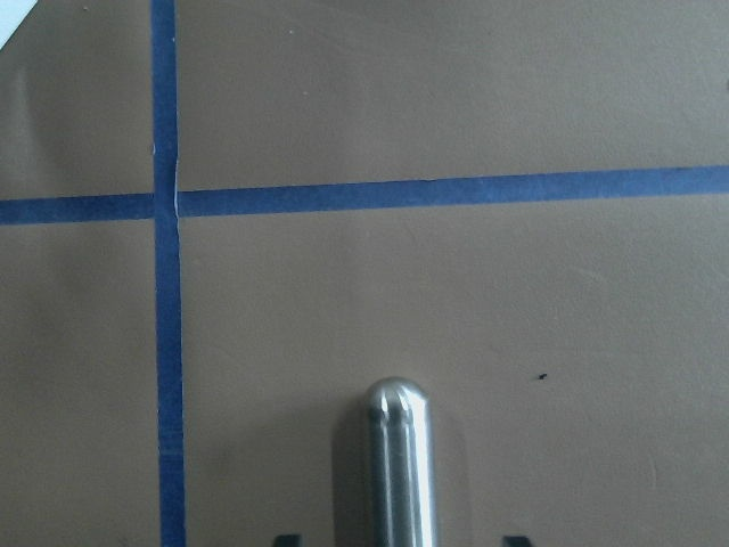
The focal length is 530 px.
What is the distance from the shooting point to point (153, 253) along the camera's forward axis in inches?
7.91

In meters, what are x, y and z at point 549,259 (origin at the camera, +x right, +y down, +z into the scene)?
(0.066, -0.006, 0.189)

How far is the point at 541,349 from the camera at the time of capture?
0.617ft

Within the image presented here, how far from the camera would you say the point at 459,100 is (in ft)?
0.636

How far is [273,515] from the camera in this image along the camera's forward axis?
0.193 m

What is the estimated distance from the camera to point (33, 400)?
0.202 metres

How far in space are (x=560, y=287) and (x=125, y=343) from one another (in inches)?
6.38

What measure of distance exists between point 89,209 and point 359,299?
0.110m

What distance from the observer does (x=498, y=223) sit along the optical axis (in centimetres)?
19.1

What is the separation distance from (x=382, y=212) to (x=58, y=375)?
0.453ft

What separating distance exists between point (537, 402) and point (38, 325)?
0.189 meters

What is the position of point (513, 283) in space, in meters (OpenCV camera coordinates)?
(0.053, 0.002, 0.190)

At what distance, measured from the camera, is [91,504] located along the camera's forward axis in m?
0.199

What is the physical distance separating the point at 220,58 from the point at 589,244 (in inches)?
6.03

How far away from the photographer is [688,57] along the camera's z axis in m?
0.188

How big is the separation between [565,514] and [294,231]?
0.457ft

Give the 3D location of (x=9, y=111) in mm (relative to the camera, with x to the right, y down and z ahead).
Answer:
(-140, -65, 207)

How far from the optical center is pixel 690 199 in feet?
0.610
